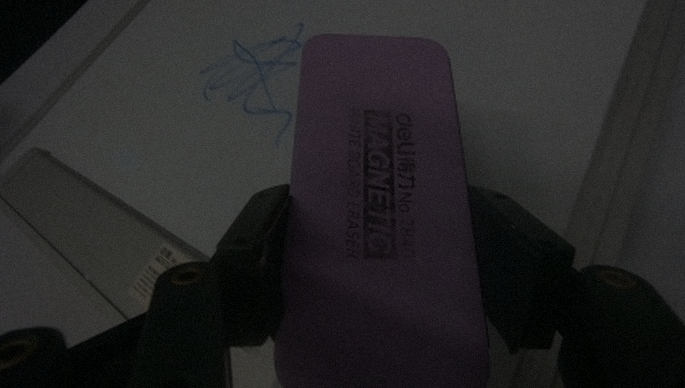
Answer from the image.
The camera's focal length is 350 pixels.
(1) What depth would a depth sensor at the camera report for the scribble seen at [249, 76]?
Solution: 246 mm.
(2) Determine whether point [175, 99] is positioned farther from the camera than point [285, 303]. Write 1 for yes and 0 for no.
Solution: 1
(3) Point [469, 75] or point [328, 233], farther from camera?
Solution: Point [469, 75].
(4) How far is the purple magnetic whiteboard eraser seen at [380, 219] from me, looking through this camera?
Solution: 87 mm.
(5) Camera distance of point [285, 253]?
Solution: 86 mm.
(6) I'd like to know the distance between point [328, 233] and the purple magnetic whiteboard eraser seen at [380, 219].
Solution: 13 mm.
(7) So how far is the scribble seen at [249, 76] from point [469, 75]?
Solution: 147 mm.
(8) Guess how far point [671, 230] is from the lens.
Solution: 127 mm.
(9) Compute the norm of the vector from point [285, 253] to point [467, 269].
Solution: 44 mm.
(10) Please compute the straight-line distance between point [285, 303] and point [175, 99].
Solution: 237 mm.
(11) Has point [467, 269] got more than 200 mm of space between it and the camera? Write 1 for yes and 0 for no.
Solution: 0
